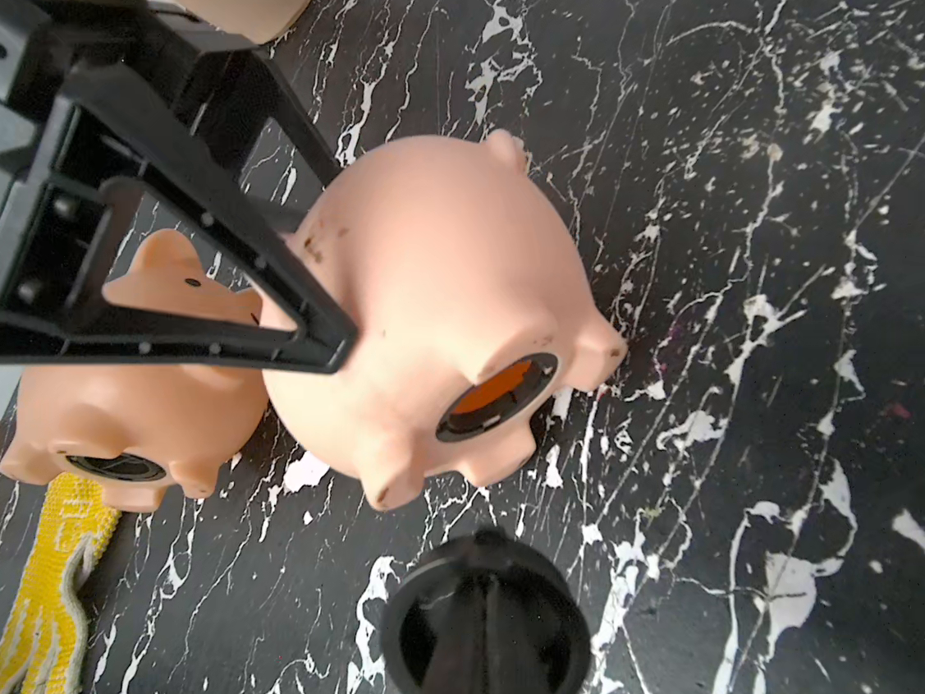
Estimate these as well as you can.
> Before approaching the pale pink pig-shaped plastic bank @ (433, 305), how far must I move horizontally and vertically to be lined up?
A: 16 millimetres to the left / 22 millimetres down B: 16 millimetres to the left / 22 millimetres up
B
> Is the round black plug @ (570, 622) sitting left or right of the fingertips?
A: left B: right
B
> 100 millimetres forward along the gripper axis — would that still leave it short of the pale pink pig-shaped plastic bank @ (433, 305)?
A: No B: Yes
A
